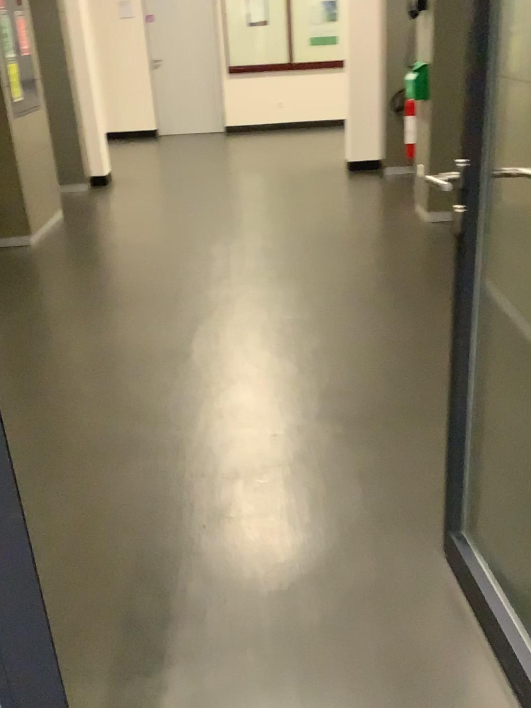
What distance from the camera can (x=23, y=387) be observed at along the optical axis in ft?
11.5

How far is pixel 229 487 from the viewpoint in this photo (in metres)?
2.61

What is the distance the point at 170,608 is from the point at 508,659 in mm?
863

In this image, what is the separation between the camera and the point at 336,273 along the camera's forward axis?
15.7 ft

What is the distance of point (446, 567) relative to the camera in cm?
210

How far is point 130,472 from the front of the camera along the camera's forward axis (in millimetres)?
2736

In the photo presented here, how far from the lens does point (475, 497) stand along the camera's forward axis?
82.2 inches

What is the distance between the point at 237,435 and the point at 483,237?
1436 millimetres

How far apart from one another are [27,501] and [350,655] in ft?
4.21

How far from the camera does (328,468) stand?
8.77ft

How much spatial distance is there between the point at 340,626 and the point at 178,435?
3.97 ft

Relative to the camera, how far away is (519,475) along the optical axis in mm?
2577

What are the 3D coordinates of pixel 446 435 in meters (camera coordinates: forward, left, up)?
(1.99, -0.46, -0.21)

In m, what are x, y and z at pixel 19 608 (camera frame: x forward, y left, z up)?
(0.99, 0.31, -0.32)

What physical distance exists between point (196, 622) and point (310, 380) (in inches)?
60.1

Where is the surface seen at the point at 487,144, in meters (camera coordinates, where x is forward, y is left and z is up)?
(1.66, -0.47, 0.44)

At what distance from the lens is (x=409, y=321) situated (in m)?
3.97
